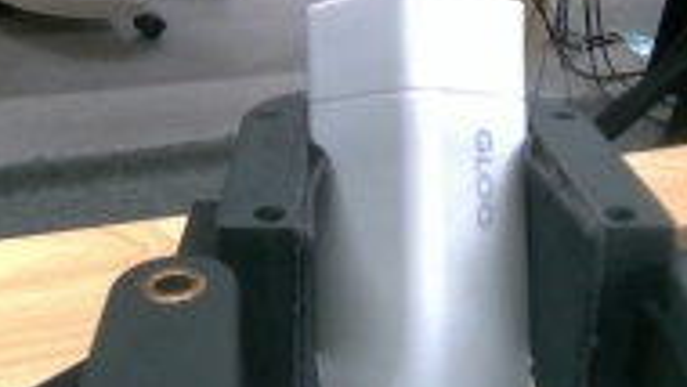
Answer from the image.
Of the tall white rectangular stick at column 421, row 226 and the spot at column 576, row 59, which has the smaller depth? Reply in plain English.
Of the tall white rectangular stick at column 421, row 226 and the spot at column 576, row 59, the camera is closer to the tall white rectangular stick at column 421, row 226.
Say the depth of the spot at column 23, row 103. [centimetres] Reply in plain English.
In this image, the depth of the spot at column 23, row 103 is roughly 146.0 centimetres.
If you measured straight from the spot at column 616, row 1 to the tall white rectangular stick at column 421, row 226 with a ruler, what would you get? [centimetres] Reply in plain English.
Measured in 3D, the distance from the spot at column 616, row 1 to the tall white rectangular stick at column 421, row 226 is 195.9 centimetres.
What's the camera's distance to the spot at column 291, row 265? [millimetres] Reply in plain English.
The spot at column 291, row 265 appears at a camera distance of 78 millimetres.
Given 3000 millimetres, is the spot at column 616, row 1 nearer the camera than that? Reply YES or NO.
YES
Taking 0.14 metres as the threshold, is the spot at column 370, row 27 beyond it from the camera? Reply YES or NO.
NO
